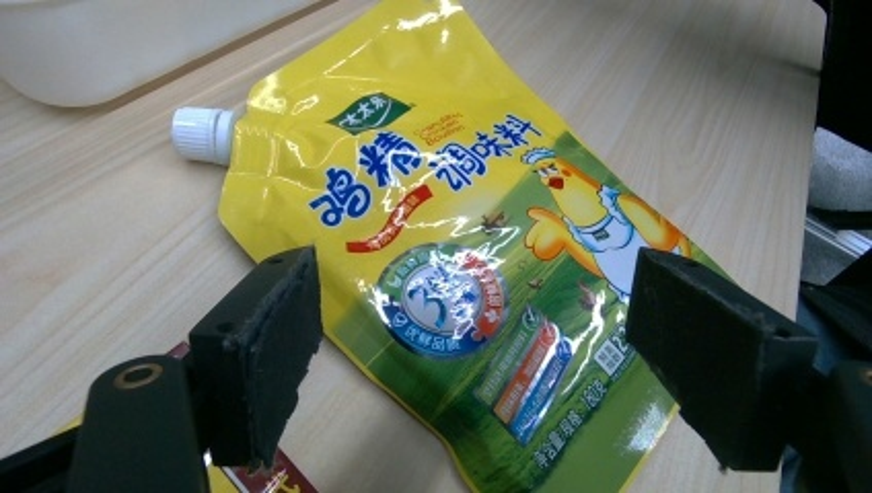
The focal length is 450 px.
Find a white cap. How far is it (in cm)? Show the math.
Location: (200, 124)
Edge pixels: (171, 129), (230, 138)
Span in pixels = sqrt((230 - 171)^2 + (138 - 129)^2) = 60 px
Physical span ≈ 2.1 cm
Depth = focal length * physical span / span in pixels = 450 * 2.1 / 60 = 15.8 cm
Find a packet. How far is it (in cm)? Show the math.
Location: (410, 165)
Edge pixels: (289, 67), (655, 439)
Span in pixels = sqrt((655 - 289)^2 + (439 - 67)^2) = 522 px
Physical span ≈ 20.2 cm
Depth = focal length * physical span / span in pixels = 450 * 20.2 / 522 = 17.4 cm
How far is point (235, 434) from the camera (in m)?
0.07
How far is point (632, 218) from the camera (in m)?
0.18
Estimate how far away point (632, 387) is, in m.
0.14
